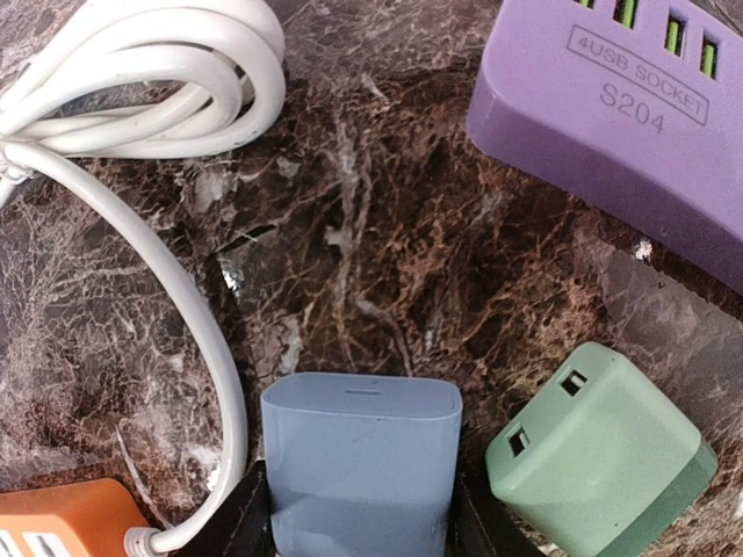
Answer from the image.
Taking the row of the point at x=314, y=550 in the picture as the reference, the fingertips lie above it.
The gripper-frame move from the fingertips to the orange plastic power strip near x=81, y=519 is 0.09 m left, 0.02 m down and 0.01 m back.
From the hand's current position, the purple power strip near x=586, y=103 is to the right.
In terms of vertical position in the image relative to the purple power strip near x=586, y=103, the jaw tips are further down.
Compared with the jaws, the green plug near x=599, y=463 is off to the right.
